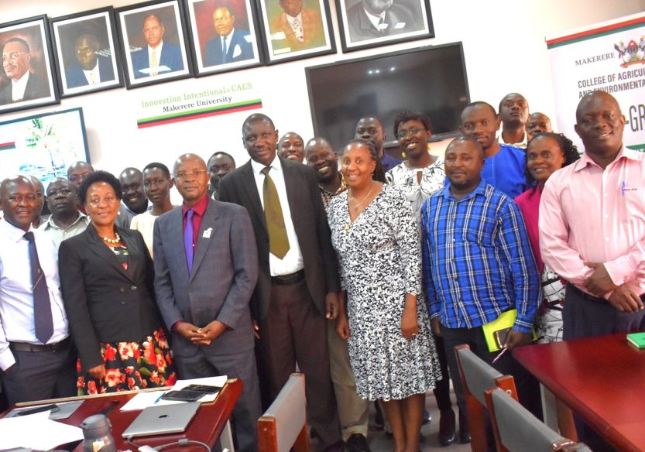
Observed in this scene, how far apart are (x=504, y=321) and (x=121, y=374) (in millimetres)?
1710

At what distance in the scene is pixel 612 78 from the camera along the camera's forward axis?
13.7ft

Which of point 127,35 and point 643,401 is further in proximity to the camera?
point 127,35

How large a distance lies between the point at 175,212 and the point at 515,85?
3.86m

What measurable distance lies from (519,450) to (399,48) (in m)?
4.69

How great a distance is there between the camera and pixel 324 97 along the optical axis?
18.4ft

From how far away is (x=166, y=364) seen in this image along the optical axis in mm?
2816

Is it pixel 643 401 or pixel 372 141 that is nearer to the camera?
pixel 643 401

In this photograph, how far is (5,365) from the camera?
8.71ft

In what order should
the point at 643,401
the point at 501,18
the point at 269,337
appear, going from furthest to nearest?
the point at 501,18 > the point at 269,337 > the point at 643,401

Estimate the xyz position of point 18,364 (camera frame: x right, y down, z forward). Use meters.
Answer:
(-1.36, 0.62, 2.69)

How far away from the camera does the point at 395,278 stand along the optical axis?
9.74ft

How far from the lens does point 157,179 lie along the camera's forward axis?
3.82 meters

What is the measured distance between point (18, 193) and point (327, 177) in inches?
70.1

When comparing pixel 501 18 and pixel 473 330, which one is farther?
pixel 501 18

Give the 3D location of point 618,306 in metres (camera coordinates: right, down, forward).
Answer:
(1.11, 0.30, 2.34)

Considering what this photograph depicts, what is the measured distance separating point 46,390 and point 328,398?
135cm

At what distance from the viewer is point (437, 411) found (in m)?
3.89

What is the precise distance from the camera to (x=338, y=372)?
3.47 meters

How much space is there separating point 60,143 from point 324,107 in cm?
252

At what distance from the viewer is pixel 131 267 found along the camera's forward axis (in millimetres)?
2806

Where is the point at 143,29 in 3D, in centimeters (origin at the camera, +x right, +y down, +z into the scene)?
(-171, -188, 569)

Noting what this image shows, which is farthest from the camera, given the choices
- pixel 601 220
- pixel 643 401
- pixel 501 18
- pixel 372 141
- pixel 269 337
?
pixel 501 18
